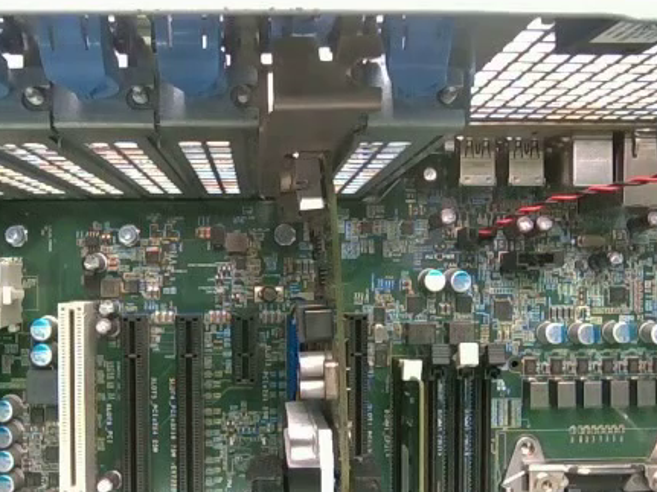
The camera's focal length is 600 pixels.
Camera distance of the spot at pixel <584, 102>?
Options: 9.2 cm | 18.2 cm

18.2 cm

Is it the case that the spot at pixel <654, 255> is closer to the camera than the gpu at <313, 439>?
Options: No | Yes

No

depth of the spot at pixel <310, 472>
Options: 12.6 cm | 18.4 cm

12.6 cm

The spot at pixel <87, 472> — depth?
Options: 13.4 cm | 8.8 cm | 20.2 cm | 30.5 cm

20.2 cm

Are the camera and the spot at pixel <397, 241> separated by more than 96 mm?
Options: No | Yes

Yes

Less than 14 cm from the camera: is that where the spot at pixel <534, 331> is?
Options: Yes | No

No

